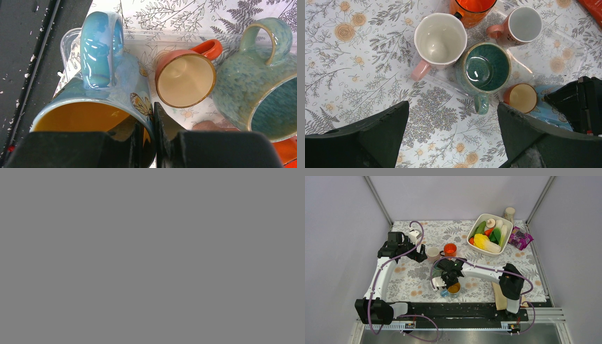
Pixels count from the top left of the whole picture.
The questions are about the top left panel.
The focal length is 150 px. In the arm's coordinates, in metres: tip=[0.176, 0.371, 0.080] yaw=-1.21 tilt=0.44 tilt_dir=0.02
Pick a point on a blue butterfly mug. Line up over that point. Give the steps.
Blue butterfly mug: at (105, 94)
Where the gripper would land: (141, 77)
Gap right in the picture ≈ -0.033 m
Gap up in the picture ≈ 0.038 m (measured parallel to the ground, though from here the point appears below the landing spot)
Picture right, in the arm's axes = (cos(yaw), sin(yaw)) = (cos(-1.21), sin(-1.21)) = (0.353, -0.936)
Picture up, in the arm's axes = (-sin(yaw), cos(yaw)) = (0.936, 0.353)
Move = gap right × picture right + gap up × picture up = -0.033 × (0.353, -0.936) + 0.038 × (0.936, 0.353) = (0.024, 0.044) m
New position = tip + move = (0.176, 0.371) + (0.024, 0.044) = (0.200, 0.415) m
Distance to move = √(0.024² + 0.044²) = 0.050 m
Lined up already (within 0.02 m)? 0.050 ≥ 0.02, so no
